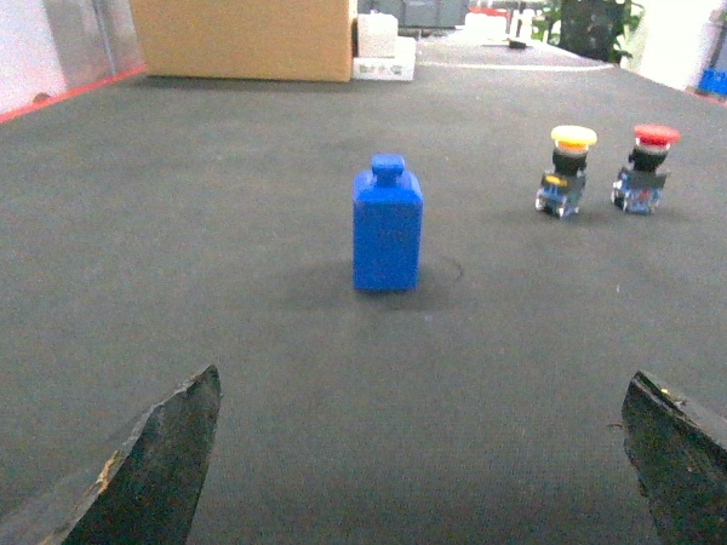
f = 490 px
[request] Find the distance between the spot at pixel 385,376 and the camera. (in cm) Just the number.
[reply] 28.3
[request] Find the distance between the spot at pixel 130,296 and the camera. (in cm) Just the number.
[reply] 35.2
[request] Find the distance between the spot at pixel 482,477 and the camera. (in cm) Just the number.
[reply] 23.0
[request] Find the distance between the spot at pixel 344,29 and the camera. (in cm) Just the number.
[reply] 104.5
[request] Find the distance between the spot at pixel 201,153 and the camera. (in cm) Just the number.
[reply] 64.2
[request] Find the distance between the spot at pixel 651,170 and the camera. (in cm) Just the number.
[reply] 46.2
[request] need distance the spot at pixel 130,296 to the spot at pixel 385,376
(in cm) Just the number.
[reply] 19.6
